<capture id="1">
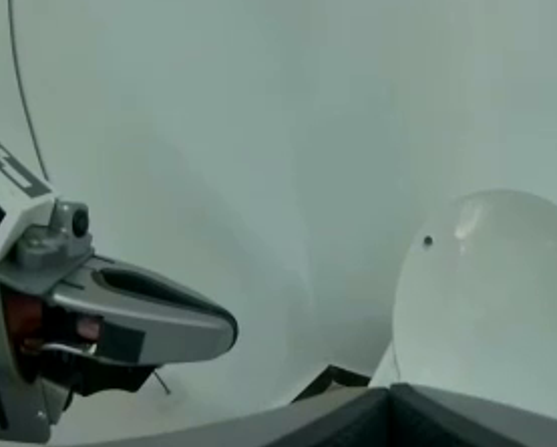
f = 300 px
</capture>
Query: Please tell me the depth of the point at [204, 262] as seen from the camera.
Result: I'd say 0.804 m.
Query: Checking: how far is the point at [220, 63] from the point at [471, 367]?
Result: Approximately 0.908 m.
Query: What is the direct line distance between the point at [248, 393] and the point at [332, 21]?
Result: Roughly 1.164 m.
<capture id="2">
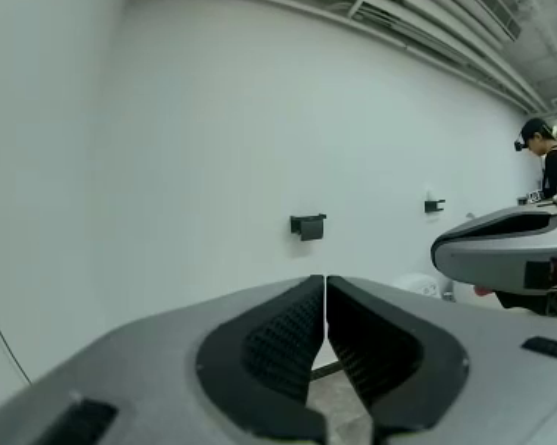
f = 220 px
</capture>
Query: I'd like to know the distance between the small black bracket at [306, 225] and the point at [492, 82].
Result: Roughly 3.118 m.
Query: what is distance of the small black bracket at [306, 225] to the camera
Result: That's 1.154 m.
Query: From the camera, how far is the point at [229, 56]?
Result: The point at [229, 56] sits about 1.041 m away.
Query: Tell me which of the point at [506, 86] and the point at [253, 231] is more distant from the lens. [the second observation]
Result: The point at [506, 86], by depth.
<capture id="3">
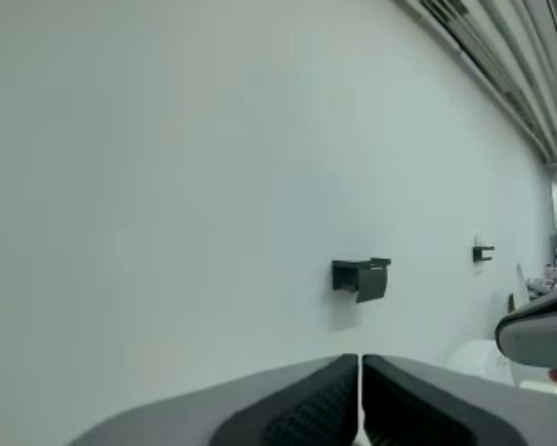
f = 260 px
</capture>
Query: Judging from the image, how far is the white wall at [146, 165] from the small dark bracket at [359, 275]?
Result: Around 0.625 m, point to point.
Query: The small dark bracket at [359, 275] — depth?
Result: Maybe 0.738 m.
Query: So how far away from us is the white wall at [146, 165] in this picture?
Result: Approximately 0.610 m.
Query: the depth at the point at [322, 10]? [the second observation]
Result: I'd estimate 1.034 m.
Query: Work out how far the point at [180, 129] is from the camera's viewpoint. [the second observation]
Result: 1.038 m from the camera.
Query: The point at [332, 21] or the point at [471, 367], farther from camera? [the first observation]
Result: The point at [332, 21] is farther.
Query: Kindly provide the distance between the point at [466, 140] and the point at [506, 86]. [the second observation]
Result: They're about 1.242 m apart.
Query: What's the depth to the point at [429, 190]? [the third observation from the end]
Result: I'd estimate 0.719 m.
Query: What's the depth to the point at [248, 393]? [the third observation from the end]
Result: Around 0.912 m.
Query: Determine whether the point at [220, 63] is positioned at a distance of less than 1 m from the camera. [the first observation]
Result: Yes.
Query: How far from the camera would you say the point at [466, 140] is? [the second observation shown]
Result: Approximately 1.645 m.
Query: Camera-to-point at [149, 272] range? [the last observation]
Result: 0.599 m from the camera.
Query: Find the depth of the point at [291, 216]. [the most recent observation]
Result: Around 0.772 m.
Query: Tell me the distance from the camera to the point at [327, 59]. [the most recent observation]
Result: Around 0.870 m.
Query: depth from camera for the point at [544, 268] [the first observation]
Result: The point at [544, 268] sits about 0.318 m away.
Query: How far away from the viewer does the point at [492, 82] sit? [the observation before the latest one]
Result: Somewhere near 1.643 m.
